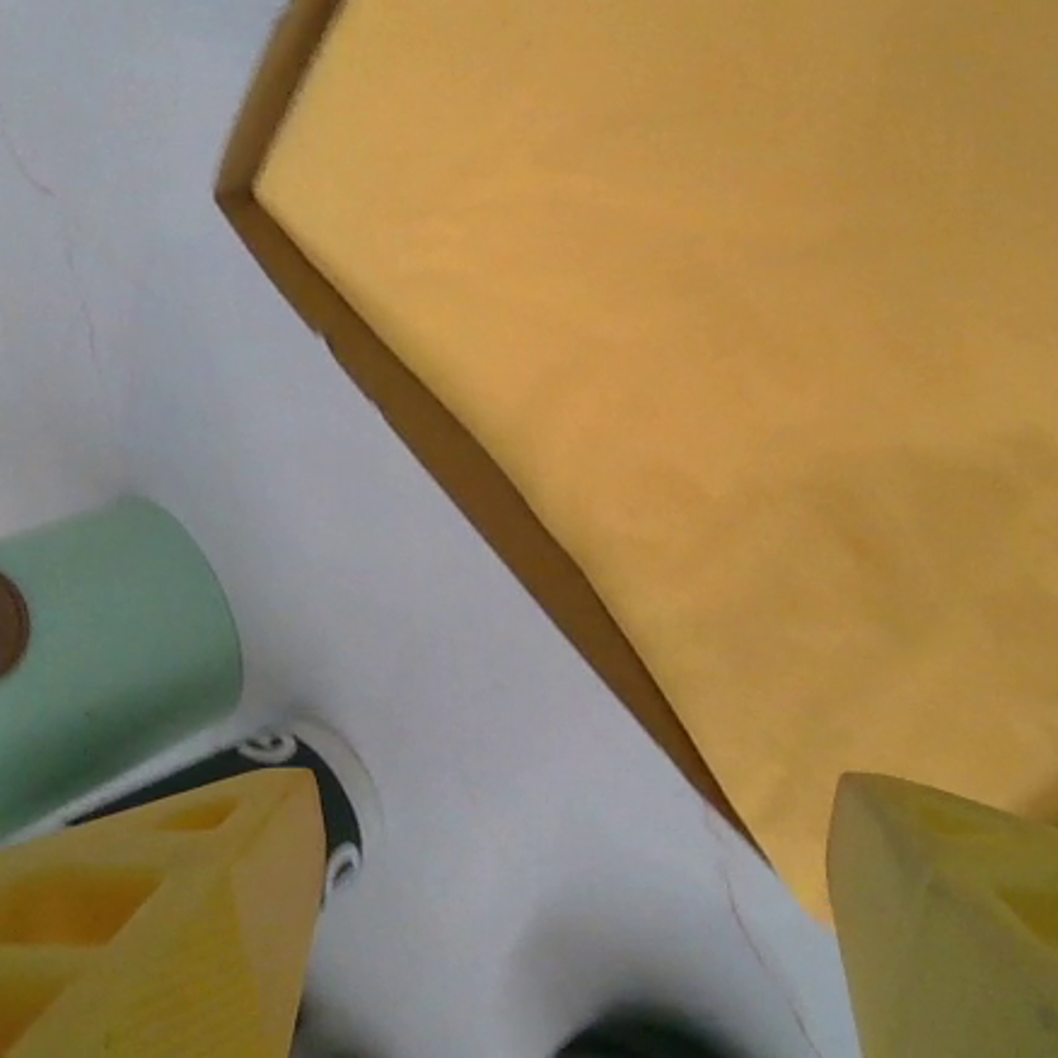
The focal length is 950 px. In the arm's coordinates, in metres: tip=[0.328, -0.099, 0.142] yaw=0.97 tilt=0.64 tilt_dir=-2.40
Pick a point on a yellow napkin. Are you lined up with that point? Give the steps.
Yellow napkin: pixel (865, 259)
Spot straight below the gripper: (881, 539)
Offset right in the image ≈ -0.008 m
Offset up in the image ≈ 0.045 m
Image right, in the arm's axes = (cos(yaw), sin(yaw)) = (cos(0.97), sin(0.97)) = (0.565, 0.825)
Image up, in the arm's axes = (-sin(yaw), cos(yaw)) = (-0.825, 0.565)
Move = offset right × image right + offset up × image up = -0.008 × (0.565, 0.825) + 0.045 × (-0.825, 0.565) = (-0.042, 0.019) m
Goal = tip + move = (0.328, -0.099) + (-0.042, 0.019) = (0.286, -0.080) m
Length of the move = √((-0.042)² + 0.019²) = 0.046 m
Lined up (within 0.02 m)? 0.046 ≥ 0.02, so no
